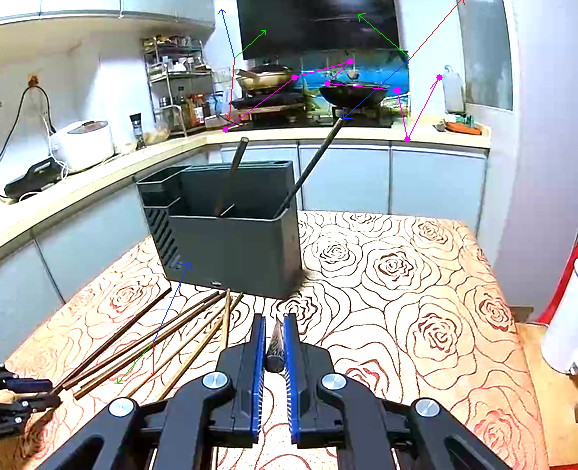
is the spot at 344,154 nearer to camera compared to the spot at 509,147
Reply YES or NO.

NO

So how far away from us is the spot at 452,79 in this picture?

117.7 centimetres

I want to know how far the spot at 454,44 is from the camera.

114.7 centimetres

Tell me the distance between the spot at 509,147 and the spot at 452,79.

70.9 centimetres

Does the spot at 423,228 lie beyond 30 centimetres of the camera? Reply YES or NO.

YES

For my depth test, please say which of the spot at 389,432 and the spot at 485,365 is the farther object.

the spot at 485,365

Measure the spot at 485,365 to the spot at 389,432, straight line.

26.8 centimetres

